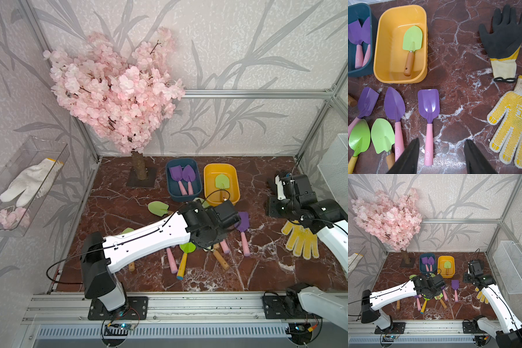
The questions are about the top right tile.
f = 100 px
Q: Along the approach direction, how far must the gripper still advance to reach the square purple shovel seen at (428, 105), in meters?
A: 0.195 m
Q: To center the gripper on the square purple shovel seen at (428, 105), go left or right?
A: left
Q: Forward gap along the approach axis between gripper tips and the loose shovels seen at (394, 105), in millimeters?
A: 208 mm
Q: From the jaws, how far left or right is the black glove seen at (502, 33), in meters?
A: right by 0.190 m
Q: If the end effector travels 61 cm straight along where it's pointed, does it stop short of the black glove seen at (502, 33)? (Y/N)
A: N
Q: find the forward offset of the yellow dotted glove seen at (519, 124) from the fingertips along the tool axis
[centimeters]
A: 14.3 cm
